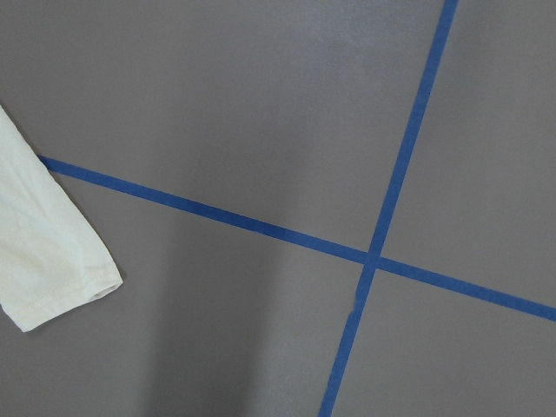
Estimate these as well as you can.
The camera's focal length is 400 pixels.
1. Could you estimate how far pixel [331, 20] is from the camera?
roughly 0.317 m
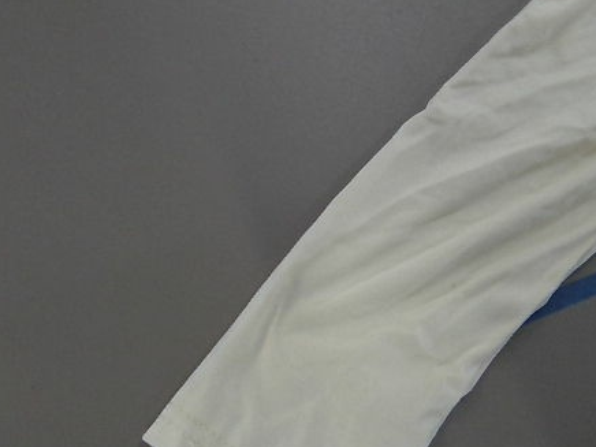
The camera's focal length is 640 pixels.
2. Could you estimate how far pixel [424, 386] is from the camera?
roughly 0.278 m
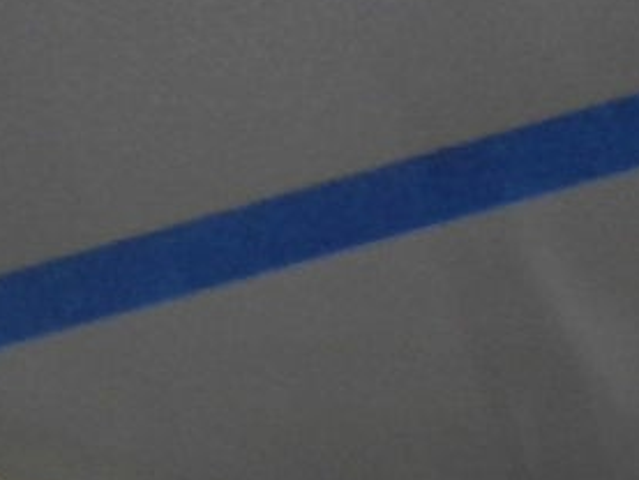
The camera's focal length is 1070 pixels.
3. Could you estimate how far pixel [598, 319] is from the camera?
roughly 0.149 m
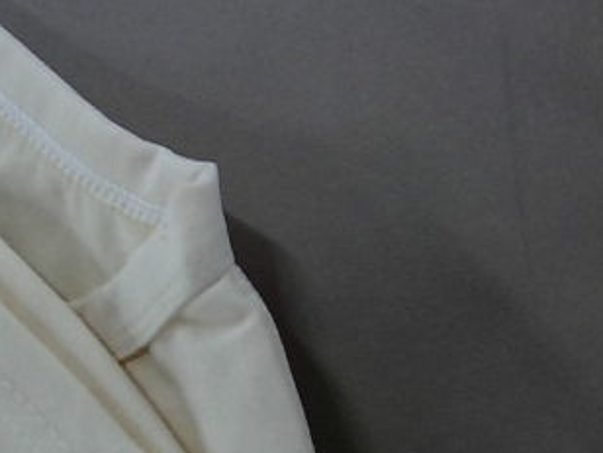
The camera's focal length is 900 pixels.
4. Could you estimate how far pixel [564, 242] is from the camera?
roughly 0.187 m
